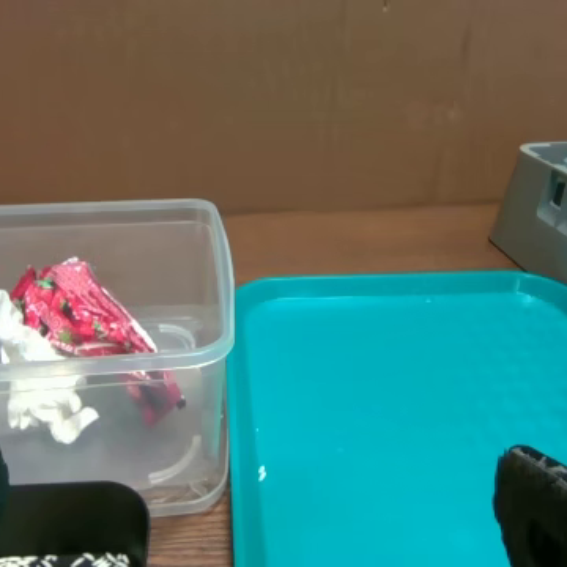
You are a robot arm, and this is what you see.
What's the along-axis gap between the gripper tips and the large teal plastic tray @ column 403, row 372?
22.9 centimeters.
Do we move right or left to line up with the large teal plastic tray?
Right.
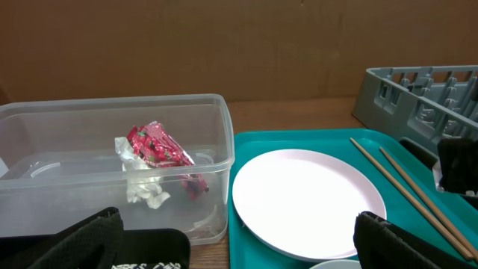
What's the along-axis gap between the gripper tips and the red snack wrapper?
20.3 centimeters.
Do we move right or left to line up with the large teal plastic tray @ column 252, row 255?
Right.
